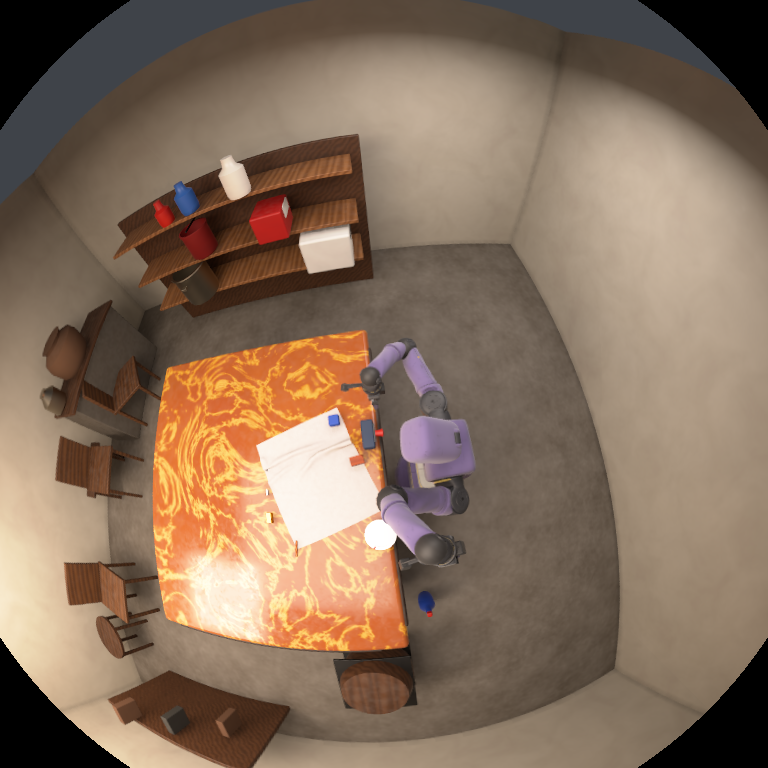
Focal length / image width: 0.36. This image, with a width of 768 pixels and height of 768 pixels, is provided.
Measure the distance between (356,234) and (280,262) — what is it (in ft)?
2.187

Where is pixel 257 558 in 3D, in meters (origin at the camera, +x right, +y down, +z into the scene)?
(-0.583, 0.804, 1.010)

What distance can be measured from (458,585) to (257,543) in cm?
135.7

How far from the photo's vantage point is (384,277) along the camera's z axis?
2.611m

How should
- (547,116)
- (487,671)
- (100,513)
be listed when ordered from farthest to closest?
1. (100,513)
2. (547,116)
3. (487,671)

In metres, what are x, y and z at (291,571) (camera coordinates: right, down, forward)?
(-0.411, 0.833, 0.989)

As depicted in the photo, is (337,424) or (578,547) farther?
(578,547)

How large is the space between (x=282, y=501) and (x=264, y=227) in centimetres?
159.0

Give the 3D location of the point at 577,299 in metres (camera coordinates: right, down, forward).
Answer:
(1.668, -0.729, 1.910)

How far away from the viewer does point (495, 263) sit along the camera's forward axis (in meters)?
2.667

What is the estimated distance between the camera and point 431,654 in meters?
1.281

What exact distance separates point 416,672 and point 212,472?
1977 mm

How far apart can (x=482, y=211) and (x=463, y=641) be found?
3.831 m

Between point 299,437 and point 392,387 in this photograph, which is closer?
point 299,437

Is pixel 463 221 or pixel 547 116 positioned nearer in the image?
pixel 547 116

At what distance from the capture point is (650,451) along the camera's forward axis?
1.243m

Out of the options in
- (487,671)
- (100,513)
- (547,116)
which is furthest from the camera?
(100,513)

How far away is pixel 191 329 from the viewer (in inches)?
99.06

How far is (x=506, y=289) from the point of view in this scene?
250.7cm

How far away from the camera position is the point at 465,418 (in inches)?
78.82

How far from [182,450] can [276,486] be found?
2.093 feet

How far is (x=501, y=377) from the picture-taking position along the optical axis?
2.122 m

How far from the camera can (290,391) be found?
134.3 cm
